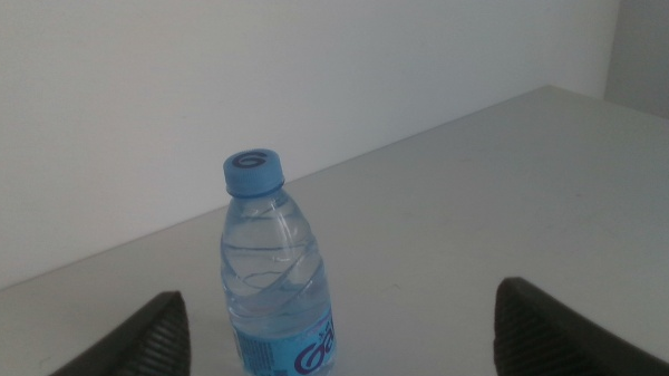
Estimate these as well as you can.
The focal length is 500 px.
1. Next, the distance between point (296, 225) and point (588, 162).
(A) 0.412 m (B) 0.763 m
A
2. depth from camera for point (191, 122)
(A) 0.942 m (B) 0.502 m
B
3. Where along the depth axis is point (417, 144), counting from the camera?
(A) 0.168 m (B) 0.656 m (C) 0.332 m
B
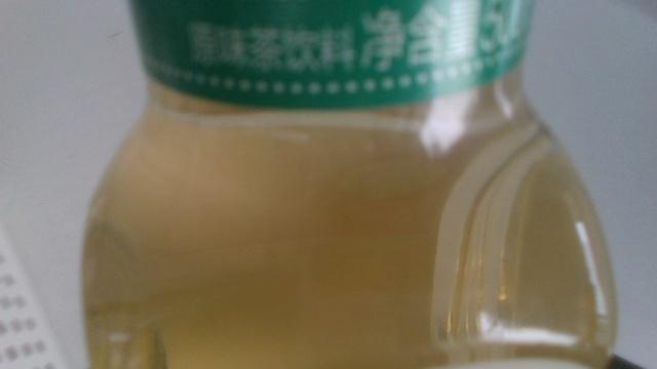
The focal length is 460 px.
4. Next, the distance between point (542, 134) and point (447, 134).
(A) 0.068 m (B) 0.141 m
A
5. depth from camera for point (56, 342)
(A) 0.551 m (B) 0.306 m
B
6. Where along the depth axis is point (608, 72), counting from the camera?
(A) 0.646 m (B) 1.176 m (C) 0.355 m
C
